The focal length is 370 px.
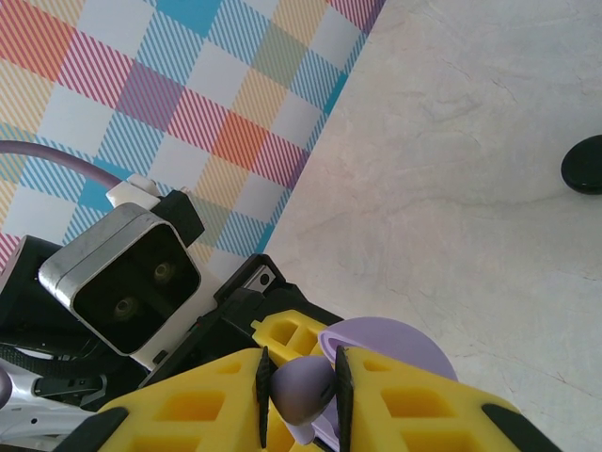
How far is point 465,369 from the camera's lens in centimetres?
33.7

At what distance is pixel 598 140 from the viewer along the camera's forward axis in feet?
0.957

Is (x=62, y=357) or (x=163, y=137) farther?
(x=163, y=137)

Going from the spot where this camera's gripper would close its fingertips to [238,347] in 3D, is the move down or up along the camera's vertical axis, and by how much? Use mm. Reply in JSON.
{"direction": "down", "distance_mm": 18}

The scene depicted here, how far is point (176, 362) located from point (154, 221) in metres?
0.064

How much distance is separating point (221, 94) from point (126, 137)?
0.598ft

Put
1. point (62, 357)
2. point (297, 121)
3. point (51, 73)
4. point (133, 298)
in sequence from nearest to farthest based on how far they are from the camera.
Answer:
1. point (133, 298)
2. point (62, 357)
3. point (51, 73)
4. point (297, 121)

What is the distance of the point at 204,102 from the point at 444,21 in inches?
16.06

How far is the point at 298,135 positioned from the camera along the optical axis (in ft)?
2.490

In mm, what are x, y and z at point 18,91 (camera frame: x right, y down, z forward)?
(-419, -204, 551)

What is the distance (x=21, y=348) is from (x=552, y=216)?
39.6cm

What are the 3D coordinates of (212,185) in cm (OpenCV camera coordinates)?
(-16.4, -8.0, 72.0)

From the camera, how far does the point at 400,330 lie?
0.113 meters

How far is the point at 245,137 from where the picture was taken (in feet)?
2.351

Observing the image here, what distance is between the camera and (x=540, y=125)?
13.96 inches

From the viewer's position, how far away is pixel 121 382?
21.5cm

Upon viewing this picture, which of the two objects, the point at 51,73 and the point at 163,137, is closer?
the point at 51,73

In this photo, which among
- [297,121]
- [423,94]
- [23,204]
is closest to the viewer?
[423,94]

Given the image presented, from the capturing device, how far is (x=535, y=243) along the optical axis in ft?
1.060

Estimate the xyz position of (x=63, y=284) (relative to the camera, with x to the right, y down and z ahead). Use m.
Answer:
(-0.073, 0.018, 0.115)

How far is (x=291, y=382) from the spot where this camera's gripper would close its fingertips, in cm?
0.9

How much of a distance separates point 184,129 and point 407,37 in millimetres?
406

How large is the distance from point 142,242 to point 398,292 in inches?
14.07

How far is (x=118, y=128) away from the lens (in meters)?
0.622

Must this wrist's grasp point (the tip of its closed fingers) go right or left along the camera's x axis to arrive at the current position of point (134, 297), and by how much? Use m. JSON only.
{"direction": "left", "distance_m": 0.059}

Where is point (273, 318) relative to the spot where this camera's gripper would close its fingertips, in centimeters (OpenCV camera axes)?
(-1.1, 0.3, 6.0)

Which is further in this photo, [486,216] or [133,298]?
[486,216]
